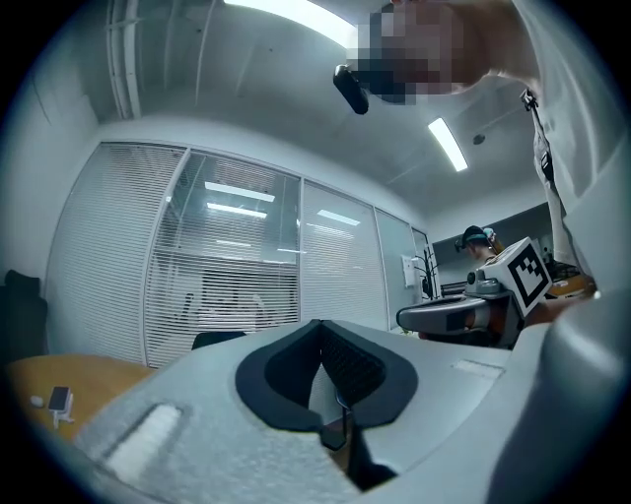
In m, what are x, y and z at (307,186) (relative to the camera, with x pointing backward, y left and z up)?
(-1.411, 0.090, 0.631)

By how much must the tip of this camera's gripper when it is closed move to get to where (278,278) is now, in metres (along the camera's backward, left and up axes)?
(-0.951, 0.283, -0.153)

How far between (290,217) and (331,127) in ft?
5.381

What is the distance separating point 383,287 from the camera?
1603mm

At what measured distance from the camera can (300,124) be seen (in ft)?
5.193

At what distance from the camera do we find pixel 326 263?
129.5 centimetres

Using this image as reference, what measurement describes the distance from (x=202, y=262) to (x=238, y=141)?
1.135 m

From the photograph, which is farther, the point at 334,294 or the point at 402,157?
the point at 402,157

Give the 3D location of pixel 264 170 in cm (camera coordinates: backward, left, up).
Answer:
(-121.2, 46.2, 71.5)

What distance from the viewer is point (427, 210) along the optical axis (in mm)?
2947

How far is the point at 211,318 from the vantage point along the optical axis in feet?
2.516

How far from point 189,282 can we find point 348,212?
1.563m

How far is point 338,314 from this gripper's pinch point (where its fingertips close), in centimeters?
123.9

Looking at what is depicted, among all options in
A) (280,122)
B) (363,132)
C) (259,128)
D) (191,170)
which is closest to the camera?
(191,170)

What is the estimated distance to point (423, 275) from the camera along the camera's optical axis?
2189mm

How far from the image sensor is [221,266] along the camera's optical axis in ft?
2.889

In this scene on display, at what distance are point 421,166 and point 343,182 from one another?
74.01 inches

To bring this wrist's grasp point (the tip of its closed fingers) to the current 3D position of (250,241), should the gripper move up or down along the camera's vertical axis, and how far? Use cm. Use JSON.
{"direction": "up", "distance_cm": 11.3}

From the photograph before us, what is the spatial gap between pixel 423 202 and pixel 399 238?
182.8 centimetres

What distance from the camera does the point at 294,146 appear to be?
1.444 metres

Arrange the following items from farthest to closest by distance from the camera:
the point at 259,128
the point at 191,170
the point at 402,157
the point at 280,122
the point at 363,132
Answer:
1. the point at 402,157
2. the point at 363,132
3. the point at 280,122
4. the point at 259,128
5. the point at 191,170

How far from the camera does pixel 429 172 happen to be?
2320 millimetres

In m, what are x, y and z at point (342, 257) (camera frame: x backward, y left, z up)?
(-1.407, -0.253, -0.072)

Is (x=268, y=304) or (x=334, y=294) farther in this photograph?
(x=334, y=294)

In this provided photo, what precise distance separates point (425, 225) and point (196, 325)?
3.973m

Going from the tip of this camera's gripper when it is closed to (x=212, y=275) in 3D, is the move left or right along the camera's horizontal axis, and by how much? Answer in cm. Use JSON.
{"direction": "left", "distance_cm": 67.1}

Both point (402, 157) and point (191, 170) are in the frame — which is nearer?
point (191, 170)
